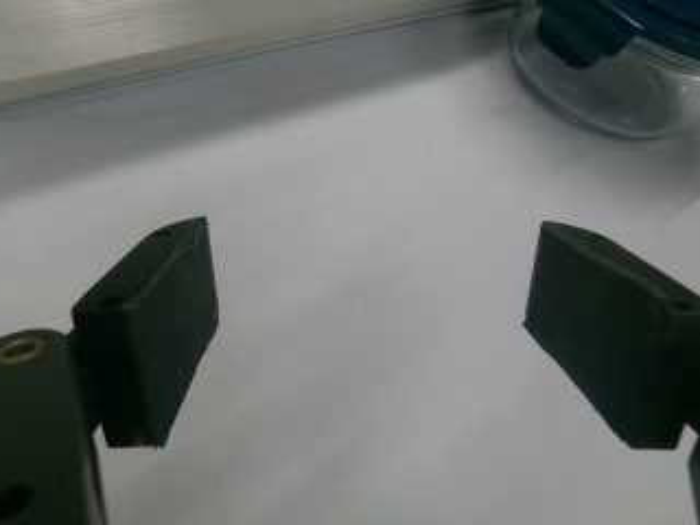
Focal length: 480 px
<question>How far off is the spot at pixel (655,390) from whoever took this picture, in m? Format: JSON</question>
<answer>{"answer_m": 0.077}</answer>
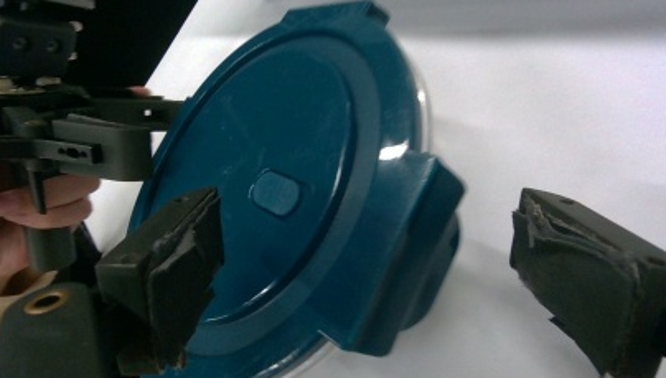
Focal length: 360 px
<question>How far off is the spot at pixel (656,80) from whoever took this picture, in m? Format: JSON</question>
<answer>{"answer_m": 0.125}</answer>
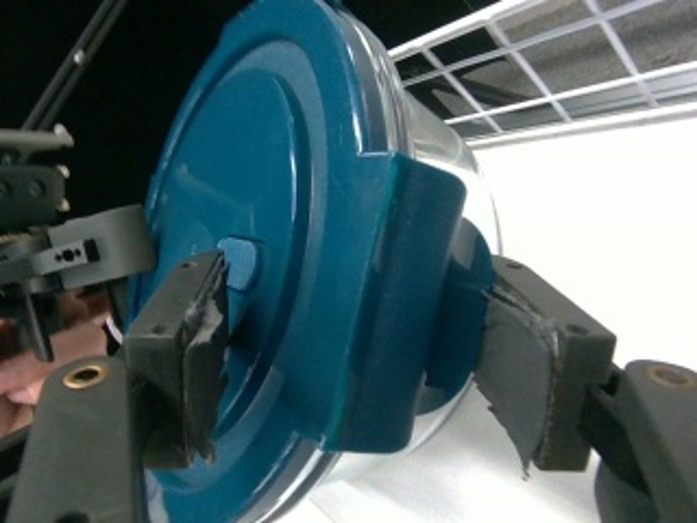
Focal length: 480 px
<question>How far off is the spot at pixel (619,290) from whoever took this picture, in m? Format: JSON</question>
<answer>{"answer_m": 0.320}</answer>
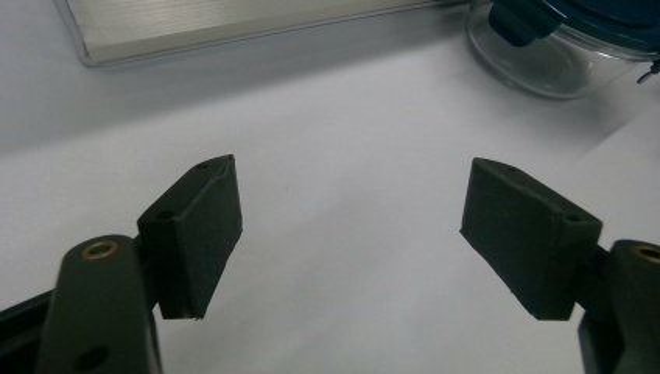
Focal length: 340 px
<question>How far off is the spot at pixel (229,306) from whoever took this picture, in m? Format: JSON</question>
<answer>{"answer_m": 0.142}</answer>
